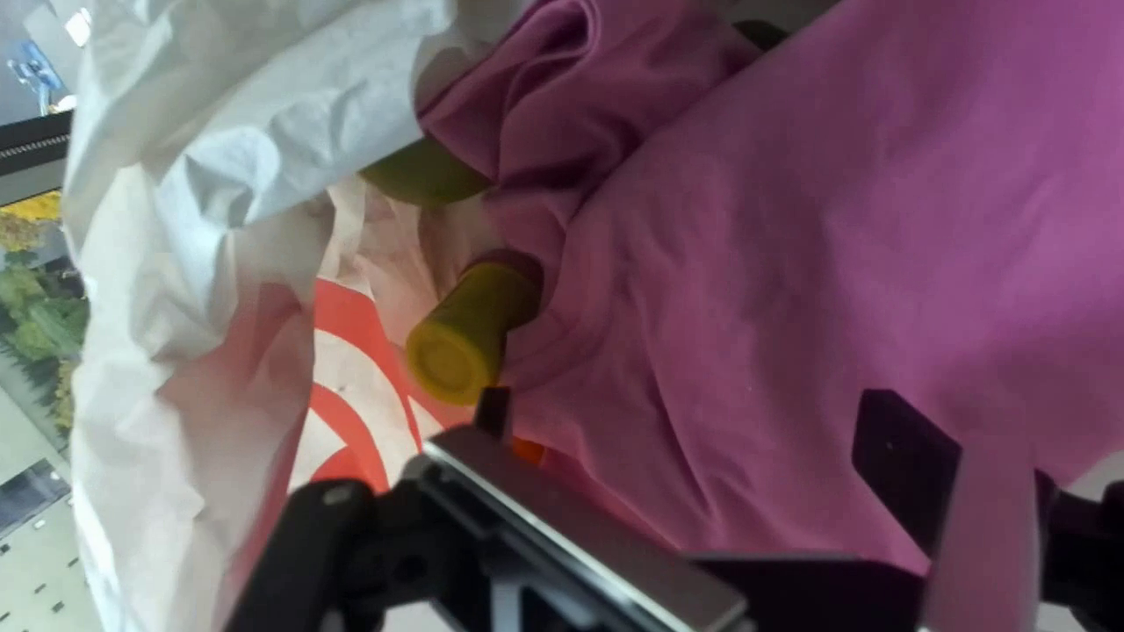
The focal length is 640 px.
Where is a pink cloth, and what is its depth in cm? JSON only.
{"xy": [848, 235], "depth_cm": 17.6}
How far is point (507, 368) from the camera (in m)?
0.252
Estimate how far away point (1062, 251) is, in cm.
14.7
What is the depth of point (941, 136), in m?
0.161
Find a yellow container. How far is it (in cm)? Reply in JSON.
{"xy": [454, 343], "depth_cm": 24.5}
